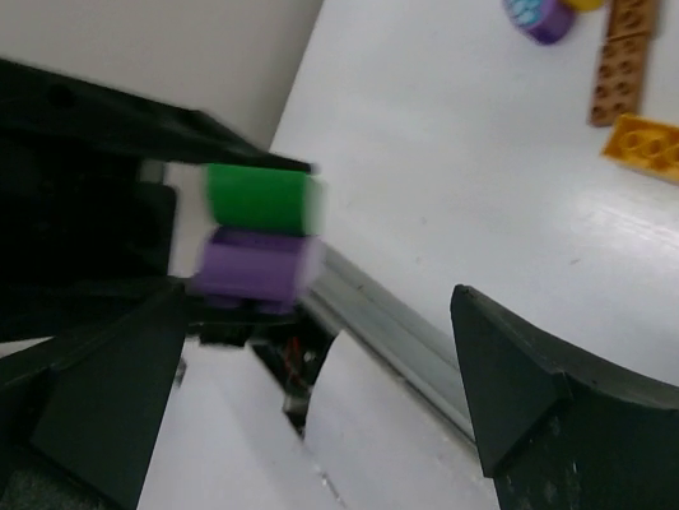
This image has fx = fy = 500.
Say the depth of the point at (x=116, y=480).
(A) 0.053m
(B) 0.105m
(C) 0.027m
B
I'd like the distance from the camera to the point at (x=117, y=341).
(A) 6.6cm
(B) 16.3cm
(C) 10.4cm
C
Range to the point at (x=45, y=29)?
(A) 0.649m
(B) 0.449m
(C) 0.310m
A
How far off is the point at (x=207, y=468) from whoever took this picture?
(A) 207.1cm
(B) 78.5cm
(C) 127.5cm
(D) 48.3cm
B
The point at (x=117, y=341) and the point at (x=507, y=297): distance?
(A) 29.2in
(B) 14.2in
B
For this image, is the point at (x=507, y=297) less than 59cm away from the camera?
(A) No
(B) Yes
B
